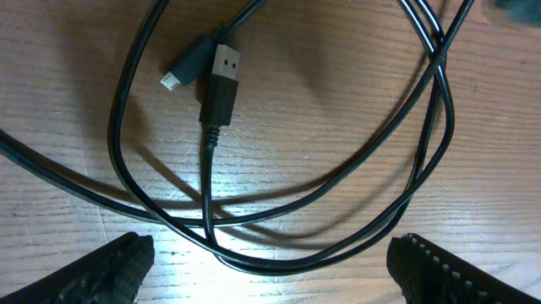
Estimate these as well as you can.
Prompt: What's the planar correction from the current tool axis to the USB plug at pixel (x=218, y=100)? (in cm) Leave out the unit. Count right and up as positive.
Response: (-2.3, 4.0)

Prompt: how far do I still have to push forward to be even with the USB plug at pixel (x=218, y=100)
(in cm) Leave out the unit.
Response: 4.6

